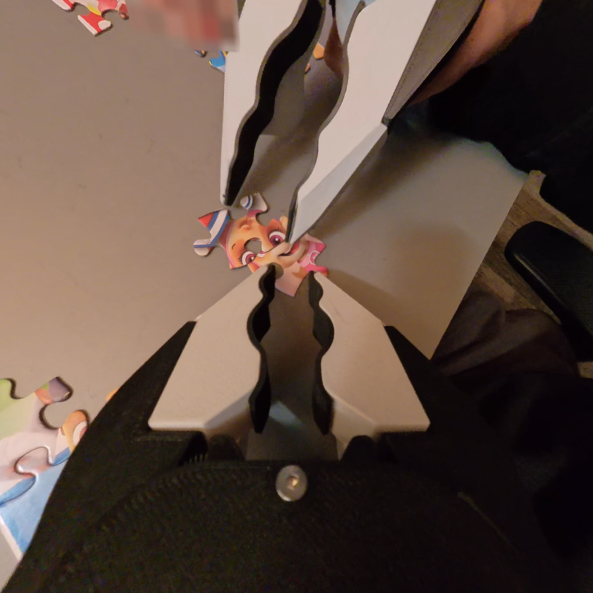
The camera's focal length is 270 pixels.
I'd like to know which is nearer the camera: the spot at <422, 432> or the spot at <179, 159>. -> the spot at <422, 432>
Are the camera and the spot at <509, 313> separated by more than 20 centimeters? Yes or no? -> yes
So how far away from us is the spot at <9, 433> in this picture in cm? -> 11.1 centimeters
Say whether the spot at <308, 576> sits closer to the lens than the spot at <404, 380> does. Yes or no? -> yes
